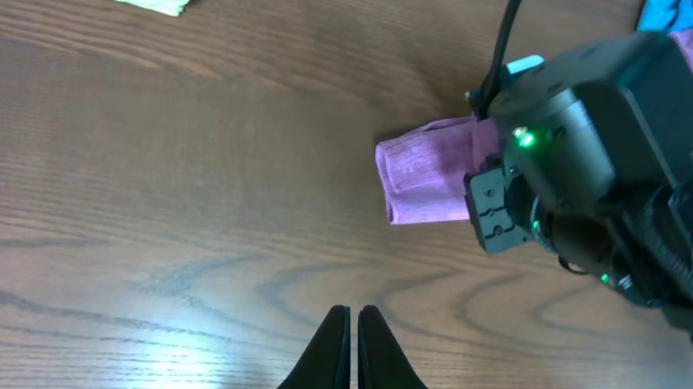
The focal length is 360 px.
In this image, the depth of the spot at (346, 76) is roughly 41.7 centimeters.
The range from the camera to the spot at (177, 190) is 36.1 centimeters.
In this image, the depth of the spot at (191, 33) is roughly 39.1 centimeters.
distance from the spot at (346, 76) to the spot at (16, 311) is roughly 39.0 centimeters
Between the spot at (16, 311) and the spot at (623, 91), the lens is nearest to the spot at (623, 91).
From the lens, the spot at (585, 317) is about 42.7 centimeters away.
From the viewpoint of this photo, the spot at (620, 342) is 43.0 centimeters away.
